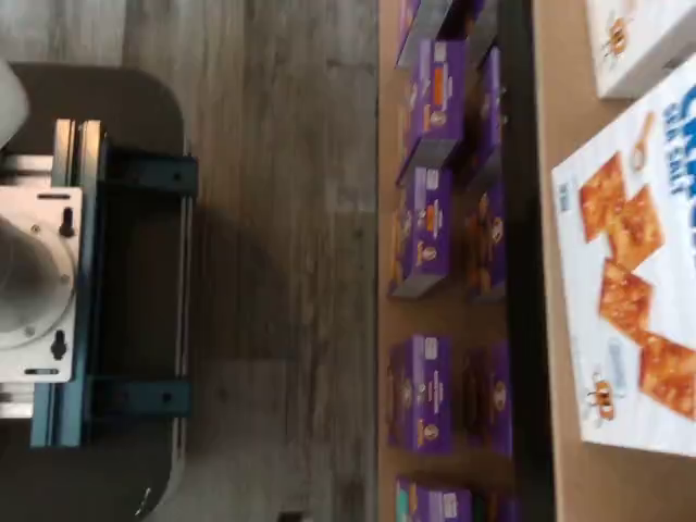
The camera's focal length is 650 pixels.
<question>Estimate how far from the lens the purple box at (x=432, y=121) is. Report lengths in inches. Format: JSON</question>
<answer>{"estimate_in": 33.4}</answer>
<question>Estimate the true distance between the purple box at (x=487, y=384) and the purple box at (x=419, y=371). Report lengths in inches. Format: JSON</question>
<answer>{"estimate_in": 5.4}</answer>
